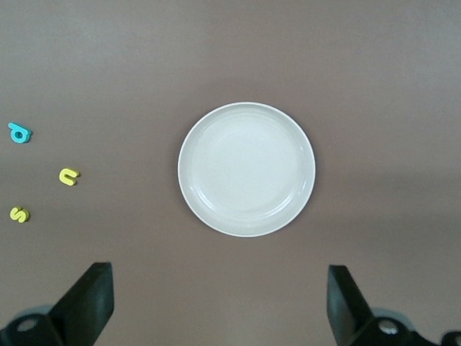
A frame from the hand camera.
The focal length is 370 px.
What's the distance from my viewpoint to the plate at 246,161? Round it. 21 in from the camera.
